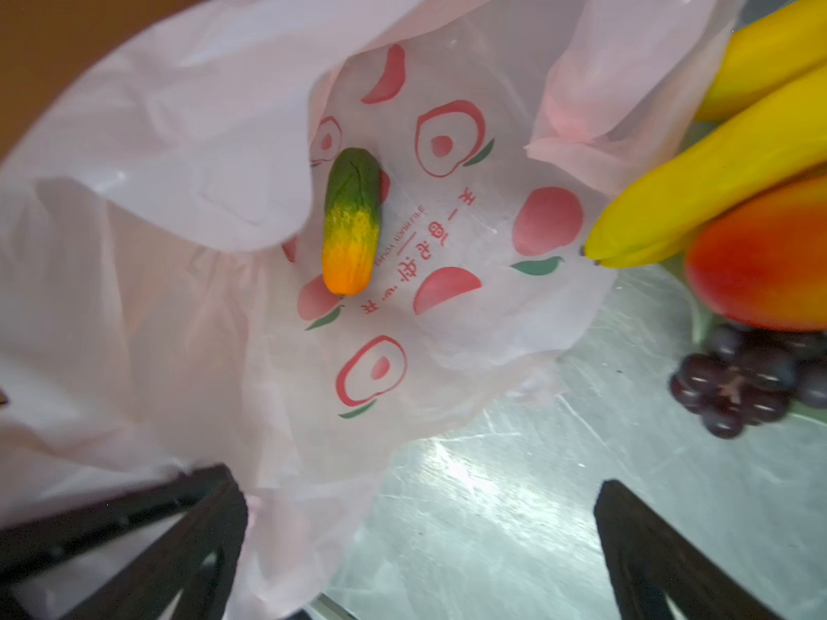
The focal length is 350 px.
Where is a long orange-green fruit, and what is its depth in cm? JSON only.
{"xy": [817, 257], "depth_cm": 11.5}
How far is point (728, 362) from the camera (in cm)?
16.8
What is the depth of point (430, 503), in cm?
29.9
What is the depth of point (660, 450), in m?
0.235
